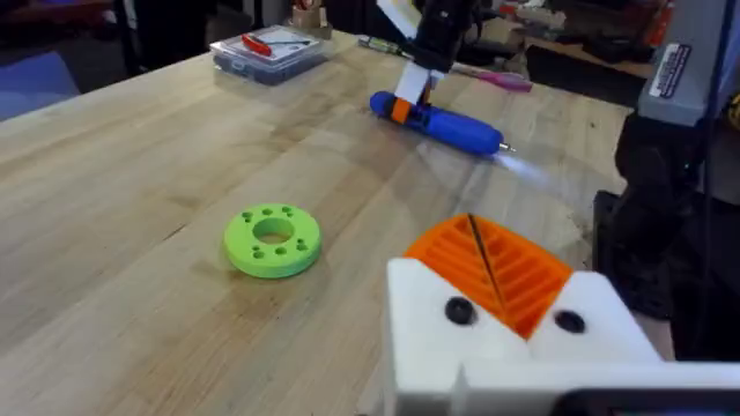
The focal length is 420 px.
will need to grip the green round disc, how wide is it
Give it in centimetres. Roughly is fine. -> 9
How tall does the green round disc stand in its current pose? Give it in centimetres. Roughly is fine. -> 2
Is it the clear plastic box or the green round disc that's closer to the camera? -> green round disc
